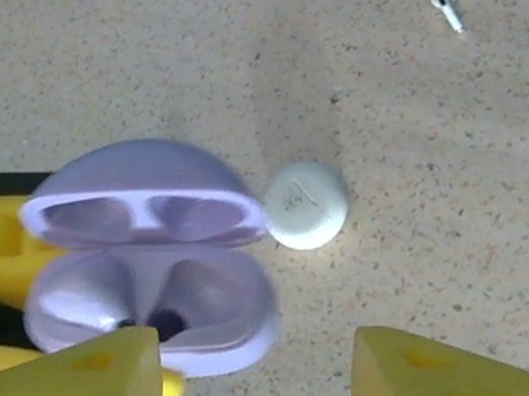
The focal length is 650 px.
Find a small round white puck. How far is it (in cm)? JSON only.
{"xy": [305, 203], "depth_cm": 35.6}
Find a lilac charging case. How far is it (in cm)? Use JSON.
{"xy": [152, 268], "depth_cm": 12.7}
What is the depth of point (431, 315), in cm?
32.7
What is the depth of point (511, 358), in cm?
30.5
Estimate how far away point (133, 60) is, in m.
0.477
